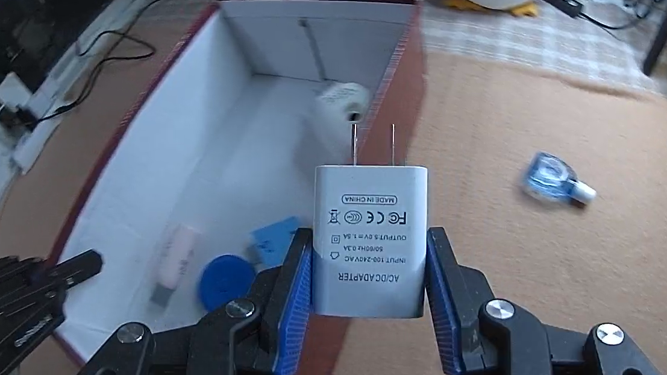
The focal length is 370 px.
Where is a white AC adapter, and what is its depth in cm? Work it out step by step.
Pixel: (370, 237)
Endpoints: (314, 219), (426, 222)
Size in the image = sqrt((426 - 314)^2 + (222 - 219)^2) = 112 px
True size ≈ 3.3 cm
Depth = focal length * true size / size in the image = 370 * 3.3 / 112 = 10.9 cm
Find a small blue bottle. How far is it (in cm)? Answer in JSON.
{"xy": [551, 179], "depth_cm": 25.4}
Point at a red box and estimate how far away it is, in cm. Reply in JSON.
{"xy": [403, 62], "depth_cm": 23.3}
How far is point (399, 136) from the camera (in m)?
0.258
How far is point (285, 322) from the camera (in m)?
0.074
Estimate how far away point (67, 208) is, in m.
0.328
